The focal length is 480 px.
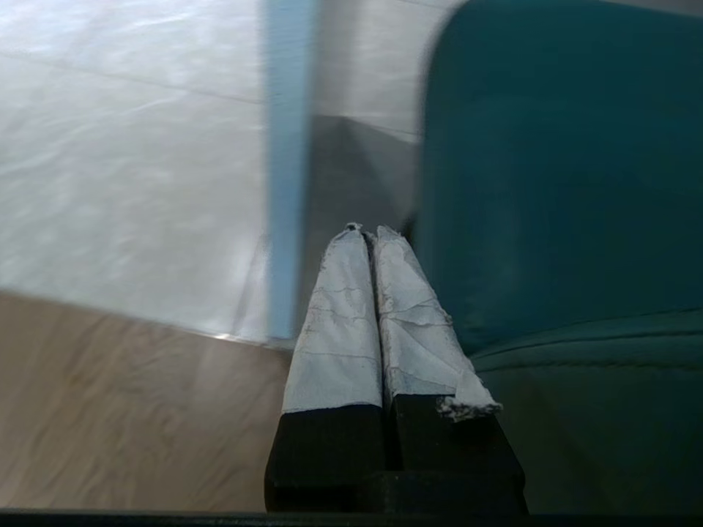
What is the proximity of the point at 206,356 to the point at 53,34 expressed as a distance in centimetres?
102.4

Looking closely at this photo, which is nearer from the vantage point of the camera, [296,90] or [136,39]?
[296,90]

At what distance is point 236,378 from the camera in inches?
31.45

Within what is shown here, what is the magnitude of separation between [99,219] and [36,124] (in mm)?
331

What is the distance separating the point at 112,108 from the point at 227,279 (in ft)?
1.826

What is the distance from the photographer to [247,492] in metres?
0.709

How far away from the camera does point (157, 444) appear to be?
72.6 centimetres

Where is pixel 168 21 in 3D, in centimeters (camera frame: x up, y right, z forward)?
(68.3, -51.8, 130.9)

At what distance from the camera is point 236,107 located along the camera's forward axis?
115.8 cm

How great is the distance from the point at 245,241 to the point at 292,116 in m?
0.551

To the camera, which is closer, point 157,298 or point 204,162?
point 157,298

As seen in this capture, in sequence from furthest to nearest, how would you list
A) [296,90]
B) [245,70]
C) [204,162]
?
[245,70] → [204,162] → [296,90]

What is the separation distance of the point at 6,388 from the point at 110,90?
0.743 meters

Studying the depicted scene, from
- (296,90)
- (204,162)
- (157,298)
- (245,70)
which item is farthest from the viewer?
(245,70)

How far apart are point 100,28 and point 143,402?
1.057 m

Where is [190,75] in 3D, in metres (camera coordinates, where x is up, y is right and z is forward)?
(0.486, -0.416, 1.200)

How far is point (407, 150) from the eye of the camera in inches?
45.39

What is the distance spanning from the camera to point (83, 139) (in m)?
1.034

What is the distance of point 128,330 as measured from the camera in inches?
32.10

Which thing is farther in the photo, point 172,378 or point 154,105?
point 154,105

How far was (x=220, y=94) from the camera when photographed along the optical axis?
117.6 cm

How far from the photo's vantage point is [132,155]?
1.028 meters

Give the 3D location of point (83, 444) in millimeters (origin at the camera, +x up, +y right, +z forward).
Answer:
(-284, -420, 710)
